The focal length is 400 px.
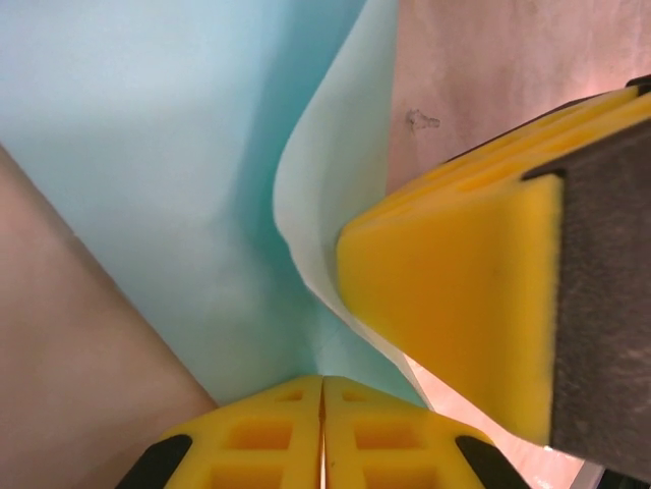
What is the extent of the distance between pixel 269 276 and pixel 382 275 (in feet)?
0.087

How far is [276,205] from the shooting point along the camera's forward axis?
0.082 meters

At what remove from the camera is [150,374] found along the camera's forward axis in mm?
71

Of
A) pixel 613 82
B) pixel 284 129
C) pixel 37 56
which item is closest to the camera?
pixel 37 56

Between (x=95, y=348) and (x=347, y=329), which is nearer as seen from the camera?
(x=95, y=348)

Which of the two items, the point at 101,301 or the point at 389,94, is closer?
the point at 101,301

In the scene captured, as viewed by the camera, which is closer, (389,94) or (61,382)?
(61,382)

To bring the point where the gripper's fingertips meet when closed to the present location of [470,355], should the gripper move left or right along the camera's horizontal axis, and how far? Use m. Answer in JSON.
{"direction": "right", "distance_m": 0.019}

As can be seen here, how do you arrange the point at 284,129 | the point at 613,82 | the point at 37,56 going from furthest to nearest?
the point at 613,82, the point at 284,129, the point at 37,56

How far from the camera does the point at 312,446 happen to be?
0.200ft

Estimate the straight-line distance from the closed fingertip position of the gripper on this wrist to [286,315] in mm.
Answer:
22

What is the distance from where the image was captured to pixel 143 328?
0.228 feet

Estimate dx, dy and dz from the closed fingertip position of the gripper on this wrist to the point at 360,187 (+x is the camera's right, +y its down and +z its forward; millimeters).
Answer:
(9, -49, 3)

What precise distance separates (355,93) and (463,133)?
45 mm

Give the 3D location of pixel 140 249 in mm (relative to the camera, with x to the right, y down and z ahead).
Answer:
(-30, 0, 68)

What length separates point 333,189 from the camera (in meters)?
0.092

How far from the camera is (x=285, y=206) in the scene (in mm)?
84

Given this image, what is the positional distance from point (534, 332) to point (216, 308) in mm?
55

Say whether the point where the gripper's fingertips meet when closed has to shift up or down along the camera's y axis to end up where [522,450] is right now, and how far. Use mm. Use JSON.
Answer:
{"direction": "down", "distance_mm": 55}

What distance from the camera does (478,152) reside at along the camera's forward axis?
0.300ft

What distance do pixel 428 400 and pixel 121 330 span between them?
93 mm

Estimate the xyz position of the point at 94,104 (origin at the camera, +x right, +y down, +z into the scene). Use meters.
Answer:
(-0.035, -0.022, 0.061)

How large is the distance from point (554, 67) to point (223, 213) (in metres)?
0.149

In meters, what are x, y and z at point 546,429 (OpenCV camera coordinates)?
(0.026, 0.021, 0.045)

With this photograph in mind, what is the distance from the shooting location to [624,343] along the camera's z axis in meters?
0.039

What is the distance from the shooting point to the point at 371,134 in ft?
0.320

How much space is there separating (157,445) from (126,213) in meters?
0.037
